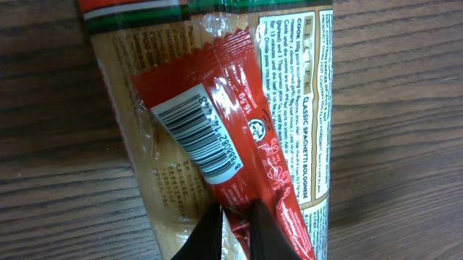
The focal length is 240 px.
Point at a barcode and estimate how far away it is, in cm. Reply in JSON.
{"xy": [187, 115], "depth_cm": 6.8}
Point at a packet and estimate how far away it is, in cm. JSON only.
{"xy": [201, 94], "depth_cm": 6.6}
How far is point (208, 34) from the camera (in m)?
0.06
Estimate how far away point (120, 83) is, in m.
0.07
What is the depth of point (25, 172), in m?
0.09
